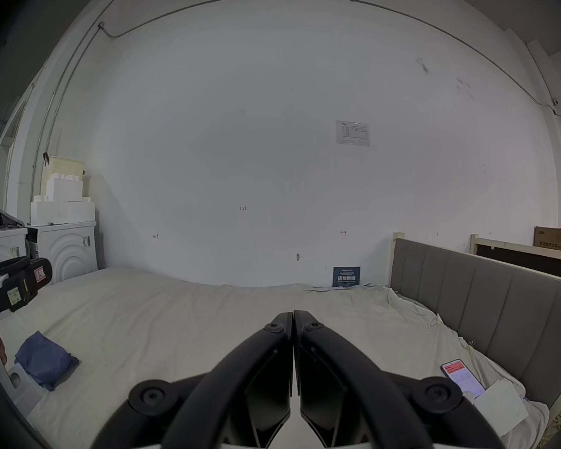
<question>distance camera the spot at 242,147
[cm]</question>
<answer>117.3 cm from the camera.</answer>
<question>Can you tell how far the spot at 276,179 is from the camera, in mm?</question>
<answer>It's about 1173 mm away.</answer>
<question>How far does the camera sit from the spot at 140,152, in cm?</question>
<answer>Roughly 121.1 cm from the viewpoint.</answer>
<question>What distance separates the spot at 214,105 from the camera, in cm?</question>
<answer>It's 116.7 cm away.</answer>
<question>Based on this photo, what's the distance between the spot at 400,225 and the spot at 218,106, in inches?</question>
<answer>Roughly 56.8 in in a straight line.</answer>
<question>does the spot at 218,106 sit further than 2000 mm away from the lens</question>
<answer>No.</answer>
